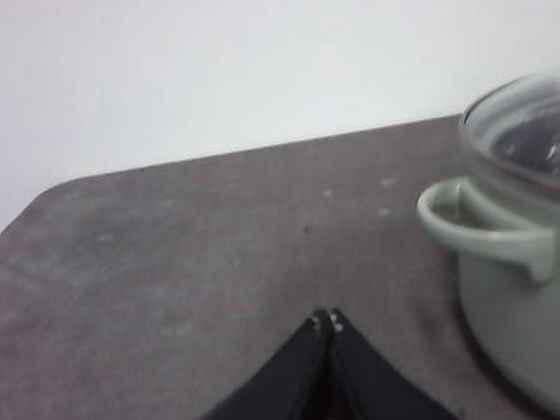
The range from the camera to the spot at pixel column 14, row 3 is 71 cm.
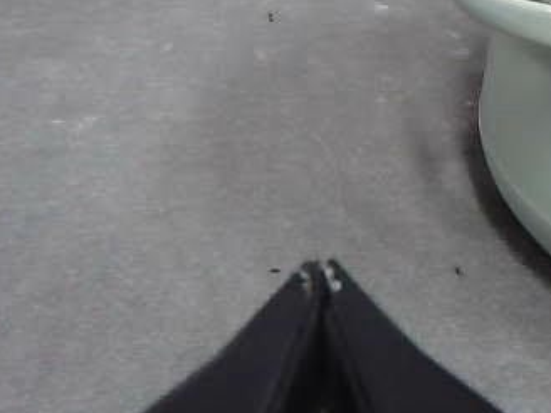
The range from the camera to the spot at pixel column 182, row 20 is 50 cm.
